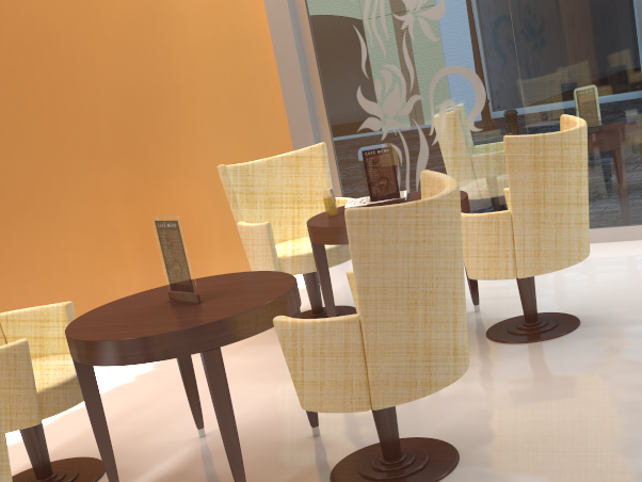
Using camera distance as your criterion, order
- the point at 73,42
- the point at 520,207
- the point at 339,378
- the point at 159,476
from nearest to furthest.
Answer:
the point at 339,378, the point at 159,476, the point at 520,207, the point at 73,42

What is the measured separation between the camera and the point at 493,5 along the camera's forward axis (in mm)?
6290

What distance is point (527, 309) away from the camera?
4660mm

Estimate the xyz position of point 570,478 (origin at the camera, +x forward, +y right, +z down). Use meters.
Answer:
(3.03, 0.82, 0.78)

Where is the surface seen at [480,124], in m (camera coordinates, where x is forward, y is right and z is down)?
(6.54, 1.11, -0.81)

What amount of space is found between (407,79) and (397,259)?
13.2 feet

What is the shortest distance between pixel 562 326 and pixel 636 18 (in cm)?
233

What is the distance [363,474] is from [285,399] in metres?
1.09

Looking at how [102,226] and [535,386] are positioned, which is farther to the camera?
[102,226]

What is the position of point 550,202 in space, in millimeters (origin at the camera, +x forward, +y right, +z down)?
(4245, 1045, -178)

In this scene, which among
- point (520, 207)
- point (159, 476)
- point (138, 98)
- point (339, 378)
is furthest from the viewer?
point (138, 98)

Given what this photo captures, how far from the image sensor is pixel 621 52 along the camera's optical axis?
5931mm

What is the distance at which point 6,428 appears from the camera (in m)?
3.56

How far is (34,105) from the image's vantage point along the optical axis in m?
5.23

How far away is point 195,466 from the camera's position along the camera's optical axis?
3.80m

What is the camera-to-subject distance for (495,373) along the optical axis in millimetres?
4159

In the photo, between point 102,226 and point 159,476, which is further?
point 102,226

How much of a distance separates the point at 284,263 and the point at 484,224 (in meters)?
1.48

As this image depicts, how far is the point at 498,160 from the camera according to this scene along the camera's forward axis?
257 inches

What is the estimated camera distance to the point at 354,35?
22.6 feet

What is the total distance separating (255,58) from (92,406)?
12.9ft

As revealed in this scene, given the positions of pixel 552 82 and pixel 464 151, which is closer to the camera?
pixel 552 82

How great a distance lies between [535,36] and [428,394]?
3.79 m
